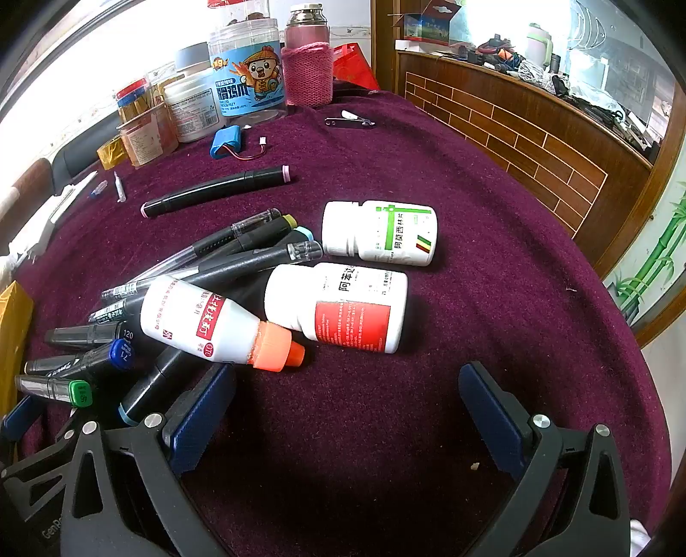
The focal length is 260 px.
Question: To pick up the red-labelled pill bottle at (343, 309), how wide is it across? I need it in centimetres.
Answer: I'd put it at 3.1 centimetres.

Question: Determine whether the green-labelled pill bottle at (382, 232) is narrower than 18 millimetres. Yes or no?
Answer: no

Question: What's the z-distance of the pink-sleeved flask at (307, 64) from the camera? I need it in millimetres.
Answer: About 270 millimetres.

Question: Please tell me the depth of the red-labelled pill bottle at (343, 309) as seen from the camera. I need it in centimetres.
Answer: It's roughly 9.5 centimetres from the lens.

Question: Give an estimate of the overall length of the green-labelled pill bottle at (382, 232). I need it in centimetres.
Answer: 5.9 centimetres end to end.

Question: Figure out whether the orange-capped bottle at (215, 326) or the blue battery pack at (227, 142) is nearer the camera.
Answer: The closer one is the orange-capped bottle.

